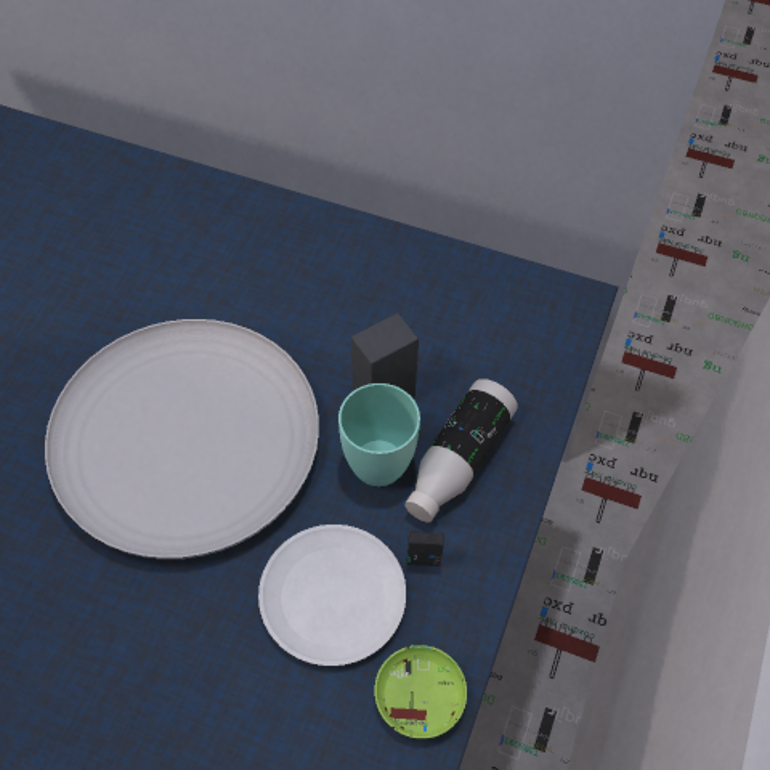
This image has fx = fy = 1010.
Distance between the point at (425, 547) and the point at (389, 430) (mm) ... 140mm
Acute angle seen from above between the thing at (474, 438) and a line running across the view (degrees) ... 58°
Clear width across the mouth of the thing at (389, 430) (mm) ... 71mm
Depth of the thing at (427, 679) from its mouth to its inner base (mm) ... 14mm
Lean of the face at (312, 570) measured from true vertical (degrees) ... 90°
